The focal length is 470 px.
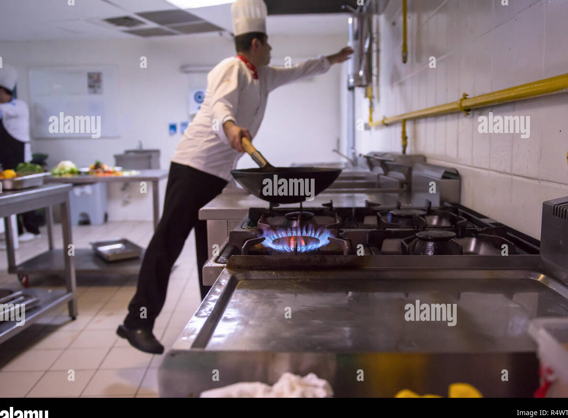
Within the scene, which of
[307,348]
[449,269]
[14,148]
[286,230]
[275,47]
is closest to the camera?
[307,348]

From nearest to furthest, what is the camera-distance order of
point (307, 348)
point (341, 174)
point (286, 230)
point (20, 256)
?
1. point (307, 348)
2. point (286, 230)
3. point (341, 174)
4. point (20, 256)

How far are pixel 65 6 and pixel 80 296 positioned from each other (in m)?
2.80

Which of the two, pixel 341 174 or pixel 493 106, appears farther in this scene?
pixel 341 174

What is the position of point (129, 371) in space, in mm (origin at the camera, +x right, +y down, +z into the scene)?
(-659, 694, 2022)

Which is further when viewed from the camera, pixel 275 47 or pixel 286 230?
pixel 275 47

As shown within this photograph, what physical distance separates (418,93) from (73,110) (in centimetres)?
511

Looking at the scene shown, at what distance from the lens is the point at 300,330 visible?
632 mm

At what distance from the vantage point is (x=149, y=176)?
3364 millimetres

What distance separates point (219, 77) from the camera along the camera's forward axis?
194 cm

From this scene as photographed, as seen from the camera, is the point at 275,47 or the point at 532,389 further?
the point at 275,47

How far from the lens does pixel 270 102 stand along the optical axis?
19.6ft

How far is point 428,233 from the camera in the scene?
995 mm

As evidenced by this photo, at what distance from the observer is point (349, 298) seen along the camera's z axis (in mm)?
753

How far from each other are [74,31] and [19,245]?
2477 mm

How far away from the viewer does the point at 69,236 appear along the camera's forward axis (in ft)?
8.72

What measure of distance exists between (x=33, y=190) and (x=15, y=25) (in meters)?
3.70

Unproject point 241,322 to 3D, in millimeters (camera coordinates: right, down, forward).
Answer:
(-59, 159, 659)

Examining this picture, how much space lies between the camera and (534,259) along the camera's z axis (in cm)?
85

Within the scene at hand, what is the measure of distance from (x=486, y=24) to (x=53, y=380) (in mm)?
2040

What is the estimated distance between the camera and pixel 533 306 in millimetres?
713

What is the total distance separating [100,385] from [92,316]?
35.4 inches

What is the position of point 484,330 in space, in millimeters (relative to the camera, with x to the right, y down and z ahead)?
(269, 163, 629)
